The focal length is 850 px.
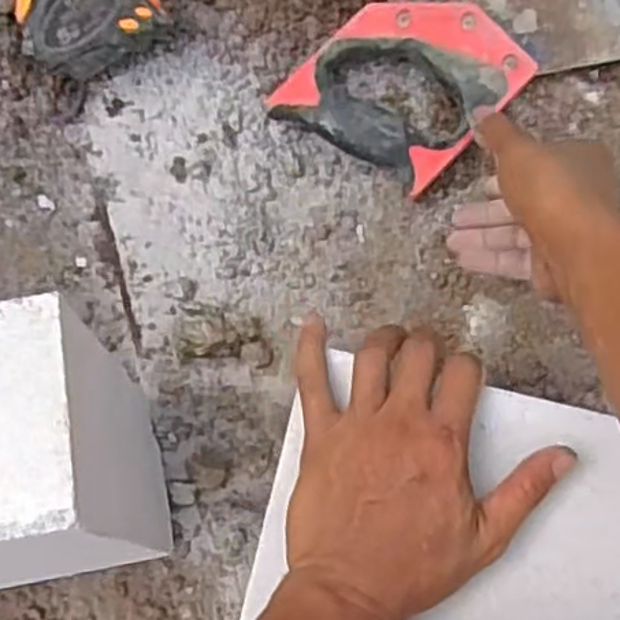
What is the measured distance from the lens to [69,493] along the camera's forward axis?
0.344 metres

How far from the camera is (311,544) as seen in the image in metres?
0.412

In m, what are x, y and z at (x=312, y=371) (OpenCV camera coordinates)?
(0.003, 0.033, 0.440)

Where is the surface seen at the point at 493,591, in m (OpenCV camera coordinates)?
(0.097, 0.148, 0.430)

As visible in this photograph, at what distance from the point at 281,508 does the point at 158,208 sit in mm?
225

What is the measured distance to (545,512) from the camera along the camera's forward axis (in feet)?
1.421

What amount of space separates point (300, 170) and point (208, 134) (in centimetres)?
6.4

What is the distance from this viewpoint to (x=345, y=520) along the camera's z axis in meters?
0.407

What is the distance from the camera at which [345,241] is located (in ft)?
1.844

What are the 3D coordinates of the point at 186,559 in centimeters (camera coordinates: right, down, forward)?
(-7.7, 16.0, 54.4)

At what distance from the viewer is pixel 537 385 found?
1.774 feet

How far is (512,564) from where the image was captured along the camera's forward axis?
16.99 inches

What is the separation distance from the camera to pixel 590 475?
1.416 feet

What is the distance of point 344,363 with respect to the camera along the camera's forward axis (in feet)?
1.455

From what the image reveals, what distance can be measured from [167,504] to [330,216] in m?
0.211
